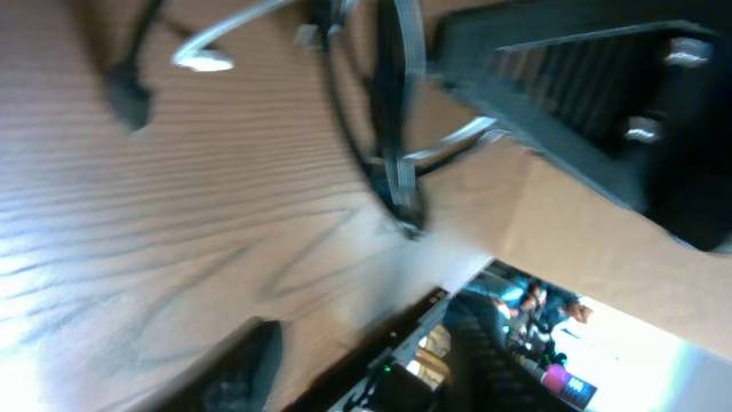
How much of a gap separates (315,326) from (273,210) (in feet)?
0.48

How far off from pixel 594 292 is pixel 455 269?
38.3 centimetres

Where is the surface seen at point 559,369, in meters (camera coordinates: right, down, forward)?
(1.200, 1.020, 2.315)

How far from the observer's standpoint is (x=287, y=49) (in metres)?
0.21

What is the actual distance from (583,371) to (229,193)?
9.821ft

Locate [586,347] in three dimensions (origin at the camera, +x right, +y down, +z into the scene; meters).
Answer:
(1.462, 0.946, 2.477)

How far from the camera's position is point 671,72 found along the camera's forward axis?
0.10 metres

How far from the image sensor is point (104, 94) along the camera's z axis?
0.15 m

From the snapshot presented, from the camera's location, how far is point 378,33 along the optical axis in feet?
0.86

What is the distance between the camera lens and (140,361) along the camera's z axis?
0.21m

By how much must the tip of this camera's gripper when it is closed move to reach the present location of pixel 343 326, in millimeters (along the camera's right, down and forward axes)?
(-25, 93, 296)

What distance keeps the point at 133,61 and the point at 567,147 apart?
0.17 m

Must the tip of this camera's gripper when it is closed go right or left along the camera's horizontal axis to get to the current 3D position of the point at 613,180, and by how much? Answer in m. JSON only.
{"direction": "right", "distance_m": 0.071}

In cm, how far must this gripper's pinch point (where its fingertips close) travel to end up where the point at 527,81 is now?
8.1

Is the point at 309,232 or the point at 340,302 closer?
the point at 309,232

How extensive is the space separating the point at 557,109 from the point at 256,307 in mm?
235

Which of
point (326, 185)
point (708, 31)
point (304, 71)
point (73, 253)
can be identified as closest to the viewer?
point (708, 31)

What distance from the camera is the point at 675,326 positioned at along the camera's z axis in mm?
729

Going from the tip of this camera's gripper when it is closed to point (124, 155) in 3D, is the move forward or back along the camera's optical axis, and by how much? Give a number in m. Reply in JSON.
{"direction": "forward", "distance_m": 0.066}

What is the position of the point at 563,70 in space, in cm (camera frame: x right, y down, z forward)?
(5.3, -3.7, 10.1)

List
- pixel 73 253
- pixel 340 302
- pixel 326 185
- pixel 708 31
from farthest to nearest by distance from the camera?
1. pixel 340 302
2. pixel 326 185
3. pixel 73 253
4. pixel 708 31

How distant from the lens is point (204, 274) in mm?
220

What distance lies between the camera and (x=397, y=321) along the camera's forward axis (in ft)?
1.68

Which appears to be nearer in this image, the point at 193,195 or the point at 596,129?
the point at 596,129

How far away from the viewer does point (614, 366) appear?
240.5 centimetres

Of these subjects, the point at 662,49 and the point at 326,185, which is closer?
the point at 662,49

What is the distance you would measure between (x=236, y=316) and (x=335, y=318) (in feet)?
0.44
